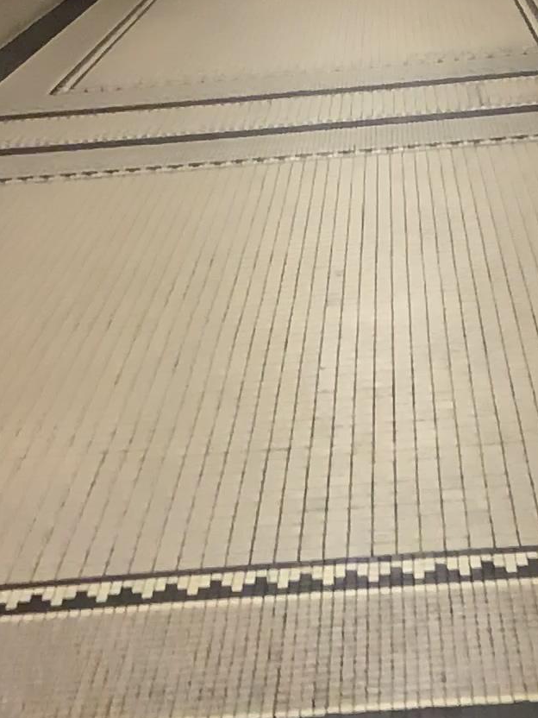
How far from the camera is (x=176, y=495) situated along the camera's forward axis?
276 cm

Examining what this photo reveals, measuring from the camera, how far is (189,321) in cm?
359

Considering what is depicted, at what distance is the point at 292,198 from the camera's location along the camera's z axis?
14.7 ft

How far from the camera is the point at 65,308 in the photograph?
3765mm

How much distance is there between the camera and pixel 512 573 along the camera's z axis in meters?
2.36

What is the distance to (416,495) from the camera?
264cm

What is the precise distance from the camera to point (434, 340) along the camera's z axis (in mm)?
3299

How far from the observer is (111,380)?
331 cm

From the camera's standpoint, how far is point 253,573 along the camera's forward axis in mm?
2465
